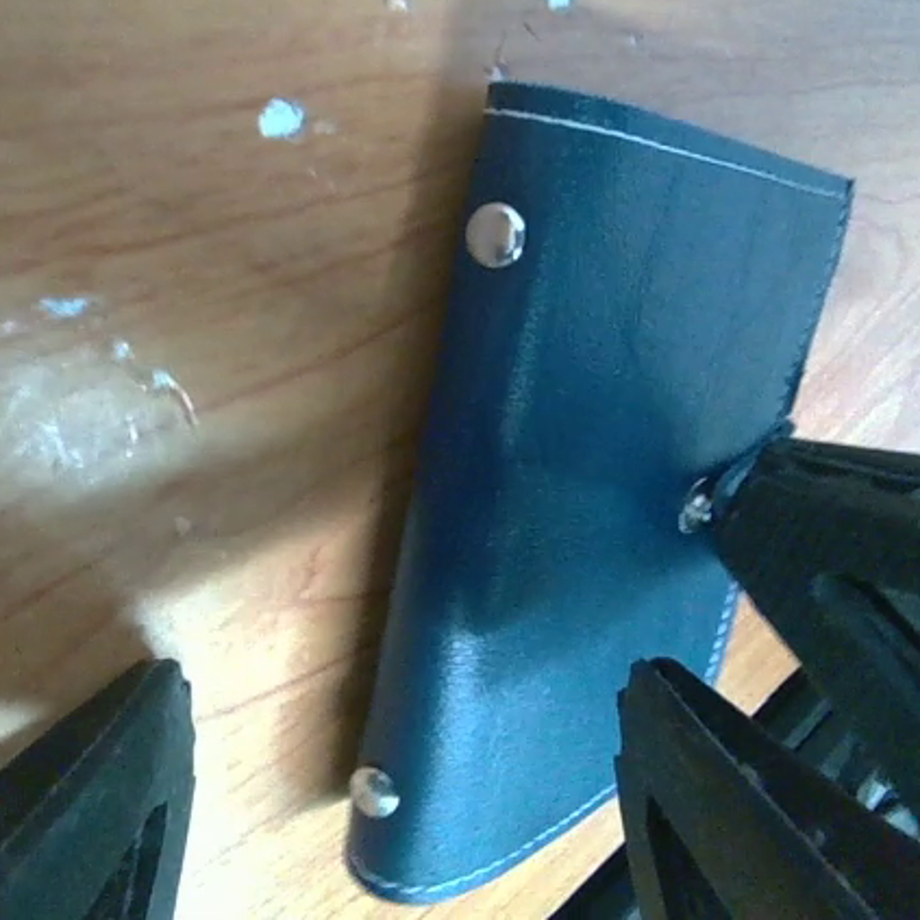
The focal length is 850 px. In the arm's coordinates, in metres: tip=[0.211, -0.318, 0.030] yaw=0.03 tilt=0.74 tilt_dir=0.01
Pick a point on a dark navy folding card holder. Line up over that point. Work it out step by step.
Dark navy folding card holder: pixel (616, 364)
Where the gripper would land: (298, 627)
Gap right in the image ~ 0.036 m
Gap up in the image ~ 0.032 m
Image right, in the arm's axes = (cos(yaw), sin(yaw)) = (cos(0.03), sin(0.03)) = (1.000, 0.030)
Image up, in the arm's axes = (-sin(yaw), cos(yaw)) = (-0.030, 1.000)
Move = gap right * image right + gap up * image up = 0.036 * (1.000, 0.030) + 0.032 * (-0.030, 1.000) = (0.035, 0.033) m
Goal = tip + move = (0.211, -0.318) + (0.035, 0.033) = (0.246, -0.285) m
Length of the move = sqrt(0.035**2 + 0.033**2) = 0.048 m
Lined up before the move (within 0.02 m)? 0.048 >= 0.02, so no
